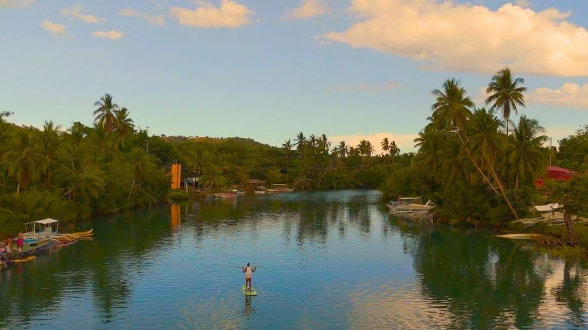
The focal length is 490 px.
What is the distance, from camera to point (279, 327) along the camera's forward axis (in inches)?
1123

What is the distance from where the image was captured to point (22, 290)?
3606 centimetres

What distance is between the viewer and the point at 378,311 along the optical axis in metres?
32.4

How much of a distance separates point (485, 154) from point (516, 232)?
11.6 m

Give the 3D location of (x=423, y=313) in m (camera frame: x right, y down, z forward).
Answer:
(8.38, 9.66, 31.90)

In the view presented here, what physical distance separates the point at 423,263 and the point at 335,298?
17.3 metres

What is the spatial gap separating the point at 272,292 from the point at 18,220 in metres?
36.4

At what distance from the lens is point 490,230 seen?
71320 millimetres

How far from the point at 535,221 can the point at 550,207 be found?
258 centimetres

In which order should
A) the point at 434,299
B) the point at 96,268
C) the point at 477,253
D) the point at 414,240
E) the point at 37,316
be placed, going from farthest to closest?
the point at 414,240 → the point at 477,253 → the point at 96,268 → the point at 434,299 → the point at 37,316

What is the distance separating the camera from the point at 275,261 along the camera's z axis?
48.4 m

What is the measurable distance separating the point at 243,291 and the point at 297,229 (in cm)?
3951

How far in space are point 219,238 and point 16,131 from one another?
30658mm

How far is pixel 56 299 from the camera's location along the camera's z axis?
33721mm

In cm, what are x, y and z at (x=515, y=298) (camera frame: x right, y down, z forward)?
(1605, 971, 3599)

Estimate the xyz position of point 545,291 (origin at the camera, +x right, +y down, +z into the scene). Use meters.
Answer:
(19.13, 9.67, 37.85)

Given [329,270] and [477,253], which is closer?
[329,270]

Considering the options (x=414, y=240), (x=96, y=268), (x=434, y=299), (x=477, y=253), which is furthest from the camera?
(x=414, y=240)

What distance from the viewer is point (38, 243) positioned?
52.0m

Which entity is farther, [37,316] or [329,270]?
[329,270]

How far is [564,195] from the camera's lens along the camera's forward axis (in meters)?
51.9

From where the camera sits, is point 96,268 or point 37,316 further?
point 96,268

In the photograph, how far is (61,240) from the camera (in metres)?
57.4
